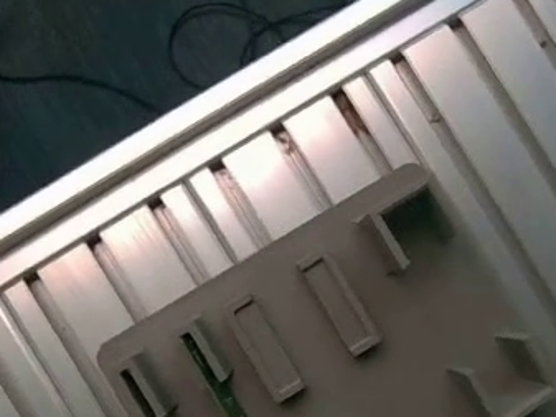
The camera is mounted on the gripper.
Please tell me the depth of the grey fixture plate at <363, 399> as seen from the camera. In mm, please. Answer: approximately 344 millimetres
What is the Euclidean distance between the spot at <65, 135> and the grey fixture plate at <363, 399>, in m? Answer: approximately 1.011 metres
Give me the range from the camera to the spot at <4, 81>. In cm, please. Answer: approximately 124.4 centimetres
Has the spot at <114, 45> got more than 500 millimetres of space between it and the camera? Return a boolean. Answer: true
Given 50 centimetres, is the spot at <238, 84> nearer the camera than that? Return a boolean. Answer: true
